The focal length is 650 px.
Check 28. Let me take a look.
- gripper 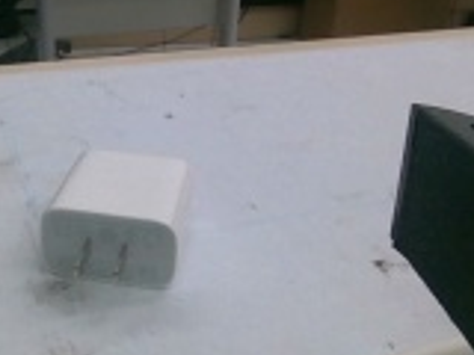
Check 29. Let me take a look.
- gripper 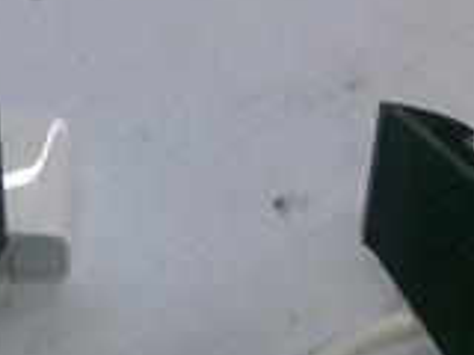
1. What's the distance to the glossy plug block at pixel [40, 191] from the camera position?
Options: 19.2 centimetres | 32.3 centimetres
19.2 centimetres
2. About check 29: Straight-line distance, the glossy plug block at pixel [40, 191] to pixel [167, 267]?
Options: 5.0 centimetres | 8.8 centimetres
5.0 centimetres
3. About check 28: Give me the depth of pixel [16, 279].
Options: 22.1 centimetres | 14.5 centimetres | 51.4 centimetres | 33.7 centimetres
22.1 centimetres
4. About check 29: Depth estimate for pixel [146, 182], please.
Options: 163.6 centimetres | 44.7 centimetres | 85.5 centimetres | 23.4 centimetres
23.4 centimetres
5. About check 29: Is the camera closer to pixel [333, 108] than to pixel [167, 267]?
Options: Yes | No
No
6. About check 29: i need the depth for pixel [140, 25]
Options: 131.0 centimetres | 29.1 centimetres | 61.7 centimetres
29.1 centimetres
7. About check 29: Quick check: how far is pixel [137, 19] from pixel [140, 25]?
0.5 centimetres
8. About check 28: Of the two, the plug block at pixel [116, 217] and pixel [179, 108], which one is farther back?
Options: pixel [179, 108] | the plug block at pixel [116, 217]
pixel [179, 108]
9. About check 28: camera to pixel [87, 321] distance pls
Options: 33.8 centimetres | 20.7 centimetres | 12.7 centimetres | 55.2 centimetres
20.7 centimetres
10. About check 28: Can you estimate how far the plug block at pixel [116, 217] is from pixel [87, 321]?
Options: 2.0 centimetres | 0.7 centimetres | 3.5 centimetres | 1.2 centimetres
3.5 centimetres
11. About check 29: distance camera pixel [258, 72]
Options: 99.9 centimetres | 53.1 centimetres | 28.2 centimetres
28.2 centimetres
